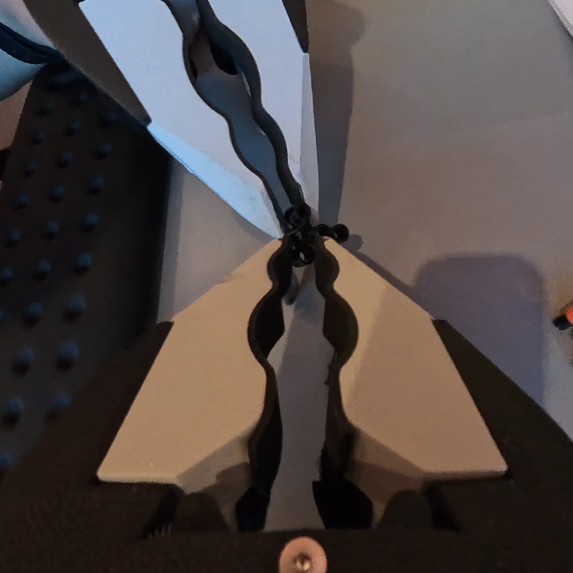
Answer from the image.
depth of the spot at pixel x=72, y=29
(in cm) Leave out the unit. 13.3
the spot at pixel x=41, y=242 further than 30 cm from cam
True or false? false
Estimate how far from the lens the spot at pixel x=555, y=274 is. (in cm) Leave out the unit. 15.2
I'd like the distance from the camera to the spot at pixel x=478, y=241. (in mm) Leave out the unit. 166
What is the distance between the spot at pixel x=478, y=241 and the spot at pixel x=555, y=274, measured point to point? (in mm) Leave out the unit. 31
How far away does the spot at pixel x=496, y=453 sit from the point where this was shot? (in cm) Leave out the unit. 6.6
